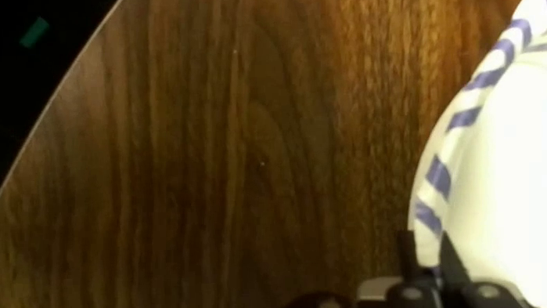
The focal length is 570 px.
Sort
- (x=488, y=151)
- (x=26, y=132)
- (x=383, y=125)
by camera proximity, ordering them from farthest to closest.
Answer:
1. (x=26, y=132)
2. (x=383, y=125)
3. (x=488, y=151)

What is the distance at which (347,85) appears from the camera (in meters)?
0.212

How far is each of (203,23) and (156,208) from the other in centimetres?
6.5

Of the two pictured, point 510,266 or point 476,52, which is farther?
point 476,52

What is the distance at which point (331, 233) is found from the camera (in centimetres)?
21.6

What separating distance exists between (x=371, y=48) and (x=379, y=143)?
35 mm

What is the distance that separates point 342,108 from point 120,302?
10.4cm

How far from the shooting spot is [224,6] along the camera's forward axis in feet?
0.650

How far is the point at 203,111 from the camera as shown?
0.657 ft

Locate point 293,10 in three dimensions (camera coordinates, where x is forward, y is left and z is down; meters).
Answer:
(0.204, -0.007, -0.050)

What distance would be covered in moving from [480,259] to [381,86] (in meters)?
0.073

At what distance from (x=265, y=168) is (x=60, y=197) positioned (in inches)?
2.69

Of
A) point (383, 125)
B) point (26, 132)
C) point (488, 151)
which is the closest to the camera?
point (488, 151)

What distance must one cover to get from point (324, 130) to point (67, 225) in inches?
3.69

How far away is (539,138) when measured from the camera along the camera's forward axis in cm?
18.6

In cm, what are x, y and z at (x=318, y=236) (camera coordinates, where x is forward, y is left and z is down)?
(21.5, -1.7, 3.1)

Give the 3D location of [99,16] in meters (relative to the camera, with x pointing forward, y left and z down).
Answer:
(1.175, 0.336, -0.266)

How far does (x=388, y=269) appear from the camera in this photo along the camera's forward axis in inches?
8.80

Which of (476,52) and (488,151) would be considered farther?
(476,52)

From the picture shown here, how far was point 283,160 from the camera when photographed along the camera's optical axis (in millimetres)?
209

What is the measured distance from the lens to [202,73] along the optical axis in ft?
0.652

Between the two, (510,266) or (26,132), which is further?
(26,132)

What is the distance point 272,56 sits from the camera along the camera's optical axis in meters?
0.204
